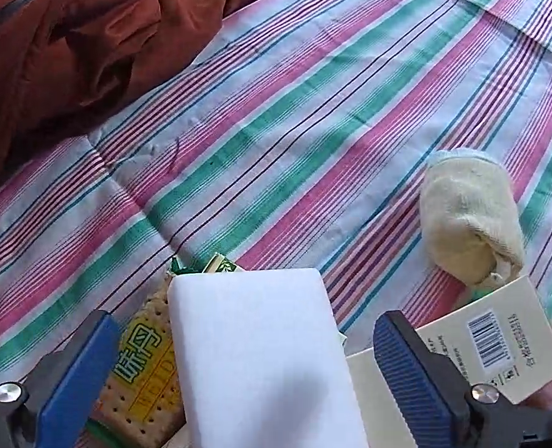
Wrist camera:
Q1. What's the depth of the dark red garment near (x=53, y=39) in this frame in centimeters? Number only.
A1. 19.2

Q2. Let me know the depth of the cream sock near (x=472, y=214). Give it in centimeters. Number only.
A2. 17.1

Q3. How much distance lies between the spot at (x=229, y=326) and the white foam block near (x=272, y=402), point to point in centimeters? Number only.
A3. 3.0

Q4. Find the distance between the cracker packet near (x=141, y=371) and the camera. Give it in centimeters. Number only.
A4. 17.4

